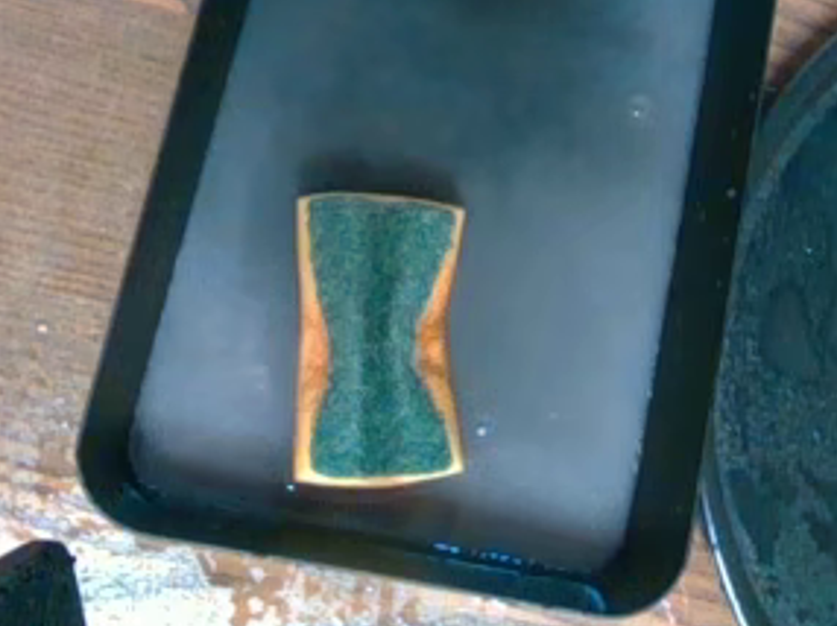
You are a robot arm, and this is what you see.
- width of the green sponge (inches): 1.9
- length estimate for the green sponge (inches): 3.7
